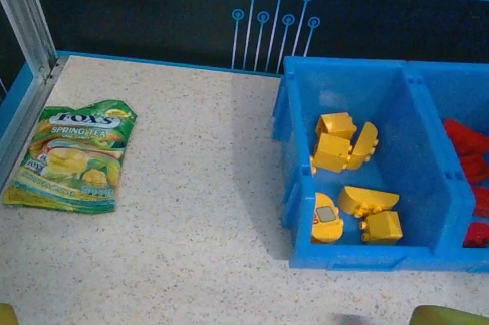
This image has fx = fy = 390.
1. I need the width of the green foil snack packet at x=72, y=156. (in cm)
12.4 centimetres
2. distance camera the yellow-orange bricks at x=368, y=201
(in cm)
45.4 centimetres
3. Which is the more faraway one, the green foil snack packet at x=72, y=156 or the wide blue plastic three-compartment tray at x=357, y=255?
the green foil snack packet
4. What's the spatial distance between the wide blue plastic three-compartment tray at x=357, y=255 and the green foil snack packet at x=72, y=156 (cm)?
34.8 centimetres
